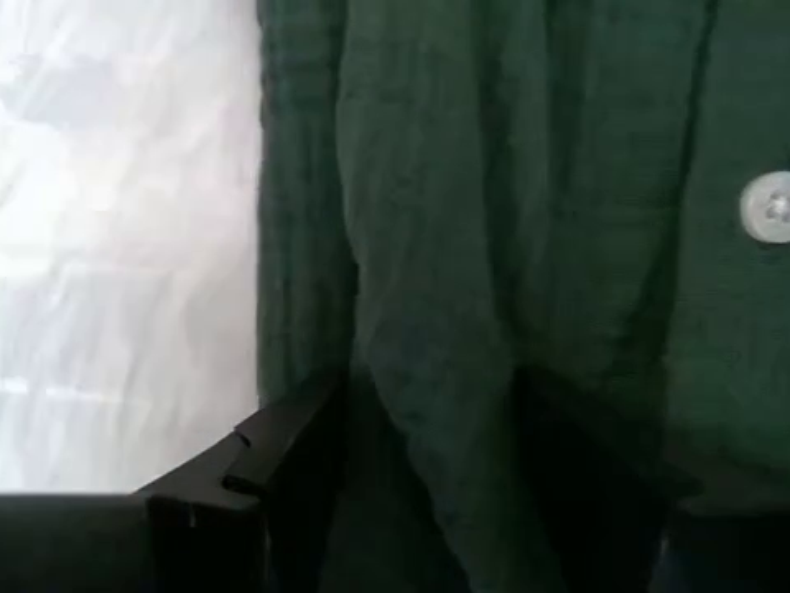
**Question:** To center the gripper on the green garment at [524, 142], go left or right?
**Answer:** Aligning the TCP with the green garment at [524, 142] requires a shift to the right.

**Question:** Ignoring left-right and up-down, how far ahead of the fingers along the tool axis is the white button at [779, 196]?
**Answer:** Depth-wise, along the approach, the white button at [779, 196] lies in front of the fingers by 0.010 m.

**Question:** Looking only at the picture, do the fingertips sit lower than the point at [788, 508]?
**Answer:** No.

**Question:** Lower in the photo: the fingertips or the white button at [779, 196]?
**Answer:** The fingertips are lower in the photo.

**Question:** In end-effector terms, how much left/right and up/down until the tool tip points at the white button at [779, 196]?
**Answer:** Lining the jaws up with the white button at [779, 196] requires a translation of 0.069 m right and 0.038 m up.

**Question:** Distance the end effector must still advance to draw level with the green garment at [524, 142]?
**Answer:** The forward offset of the green garment at [524, 142] from the gripper's fingertips along the gripper's axis is 0.019 m.

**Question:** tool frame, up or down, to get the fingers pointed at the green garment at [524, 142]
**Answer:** To aim directly at the green garment at [524, 142], the end effector must shift, in its own frame, up.

